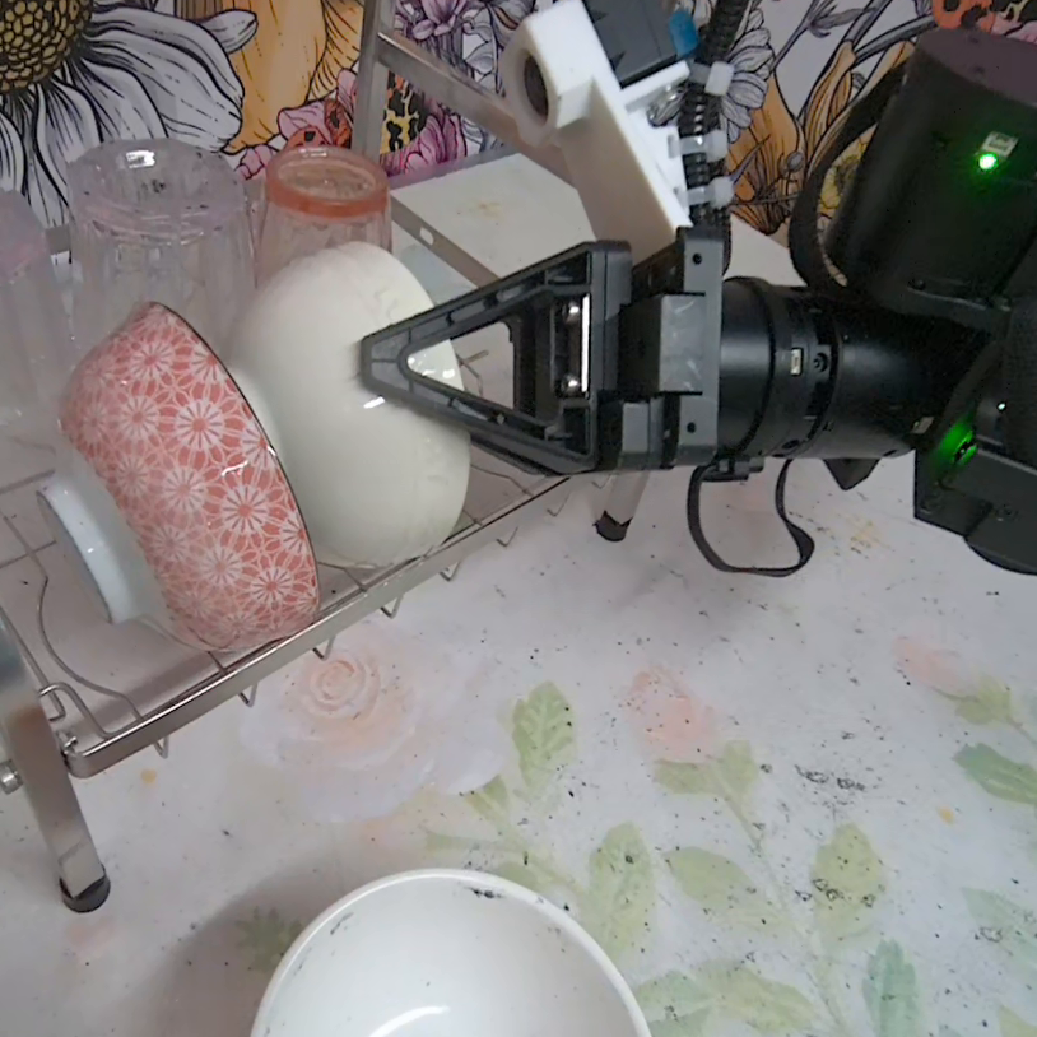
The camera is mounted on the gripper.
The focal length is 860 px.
- If the fingers spread to 0.98 inches, is the pink patterned bowl seen at (156, 412) too wide for them?
- Yes
- Should the pink patterned bowl seen at (156, 412) be moved right or left so that it lands in the horizontal middle of the photo?
- Right
